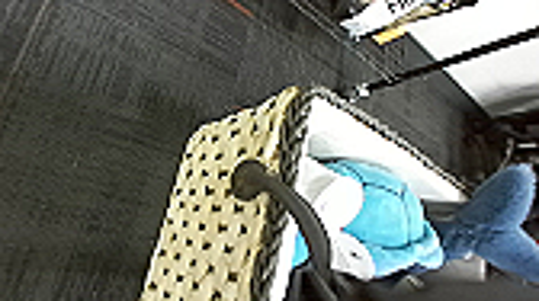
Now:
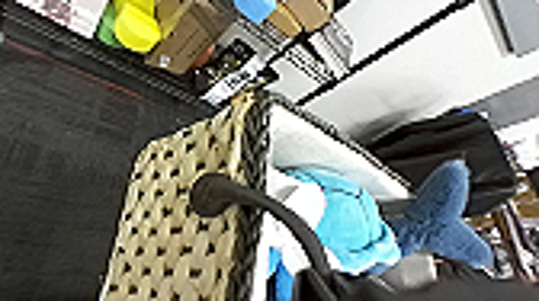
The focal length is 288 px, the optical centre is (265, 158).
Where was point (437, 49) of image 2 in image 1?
out of view
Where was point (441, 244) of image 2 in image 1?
moved
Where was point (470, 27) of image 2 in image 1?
out of view
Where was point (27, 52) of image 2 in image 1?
out of view
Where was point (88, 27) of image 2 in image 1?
out of view
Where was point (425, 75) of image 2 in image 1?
out of view
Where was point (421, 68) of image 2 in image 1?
out of view
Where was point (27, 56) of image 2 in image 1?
out of view
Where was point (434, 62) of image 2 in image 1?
out of view
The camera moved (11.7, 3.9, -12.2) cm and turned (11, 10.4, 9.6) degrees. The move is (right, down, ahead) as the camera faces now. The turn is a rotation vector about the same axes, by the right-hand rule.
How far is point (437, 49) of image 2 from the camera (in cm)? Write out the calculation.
In image 1: out of view, so can't triangulate
Estimated depth ≈ 143.5 cm
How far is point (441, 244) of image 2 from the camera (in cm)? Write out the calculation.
In image 1: it moved, so can't triangulate
Estimated depth ≈ 40.9 cm
